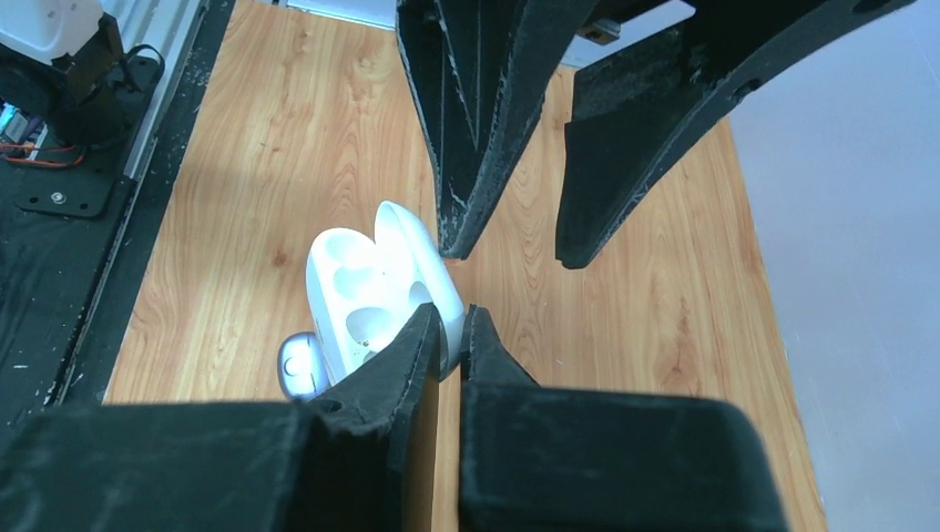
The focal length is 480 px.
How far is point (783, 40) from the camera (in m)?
0.122
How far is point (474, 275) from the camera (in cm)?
51.7
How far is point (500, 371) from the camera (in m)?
0.090
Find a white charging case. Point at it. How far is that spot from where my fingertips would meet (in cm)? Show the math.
Where the fingertips would meet: at (446, 321), depth ≈ 14.9 cm
White charging case: at (382, 276), depth ≈ 15.8 cm
Forward = object depth - fingertip depth = 15.8 - 14.9 = 0.9 cm
Right of the fingertips ≈ -2.1 cm
Down from the fingertips ≈ -1.4 cm
Distance = sqrt(forward^2 + right^2 + down^2) = sqrt(0.9^2 + (-2.1)^2 + (-1.4)^2) = 2.7 cm
